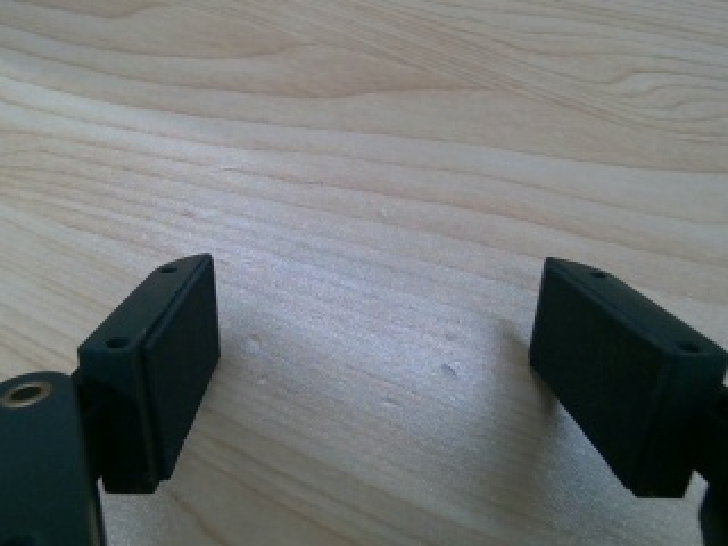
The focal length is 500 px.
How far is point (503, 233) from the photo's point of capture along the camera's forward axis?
121mm

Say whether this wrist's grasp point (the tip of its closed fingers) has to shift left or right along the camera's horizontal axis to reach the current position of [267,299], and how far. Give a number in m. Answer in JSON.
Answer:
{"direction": "left", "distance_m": 0.024}

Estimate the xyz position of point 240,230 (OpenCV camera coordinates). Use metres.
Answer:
(-0.030, -0.010, 0.117)

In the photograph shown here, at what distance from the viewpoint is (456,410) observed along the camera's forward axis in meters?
0.10

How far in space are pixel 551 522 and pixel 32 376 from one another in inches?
3.48

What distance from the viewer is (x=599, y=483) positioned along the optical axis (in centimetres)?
9.5

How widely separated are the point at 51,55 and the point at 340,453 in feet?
0.47

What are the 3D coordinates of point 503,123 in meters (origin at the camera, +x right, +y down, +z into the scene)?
(0.038, -0.041, 0.138)

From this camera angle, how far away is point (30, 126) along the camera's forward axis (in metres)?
0.13

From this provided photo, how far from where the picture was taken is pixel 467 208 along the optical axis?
0.12 meters

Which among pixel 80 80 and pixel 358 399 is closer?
pixel 358 399

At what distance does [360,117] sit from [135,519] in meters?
0.11

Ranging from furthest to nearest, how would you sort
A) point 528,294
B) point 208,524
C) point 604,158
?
1. point 604,158
2. point 528,294
3. point 208,524

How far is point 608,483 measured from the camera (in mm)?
95

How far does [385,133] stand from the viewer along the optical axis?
0.440ft

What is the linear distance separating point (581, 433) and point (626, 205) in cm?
6.0

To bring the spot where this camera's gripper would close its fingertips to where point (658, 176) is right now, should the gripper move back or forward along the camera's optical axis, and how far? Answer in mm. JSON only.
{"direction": "forward", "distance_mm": 20}

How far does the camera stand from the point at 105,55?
0.14 metres

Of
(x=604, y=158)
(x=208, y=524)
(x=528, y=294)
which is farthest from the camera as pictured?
(x=604, y=158)

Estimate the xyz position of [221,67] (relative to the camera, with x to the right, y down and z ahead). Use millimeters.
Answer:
(-42, -61, 143)

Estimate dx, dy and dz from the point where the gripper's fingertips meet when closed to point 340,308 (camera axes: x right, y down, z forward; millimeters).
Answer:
(-8, -1, -4)

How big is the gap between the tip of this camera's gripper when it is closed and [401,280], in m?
0.009

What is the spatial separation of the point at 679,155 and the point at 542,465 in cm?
9.3

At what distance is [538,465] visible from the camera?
96mm

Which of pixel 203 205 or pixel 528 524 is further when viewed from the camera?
pixel 203 205

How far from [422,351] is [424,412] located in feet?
0.04
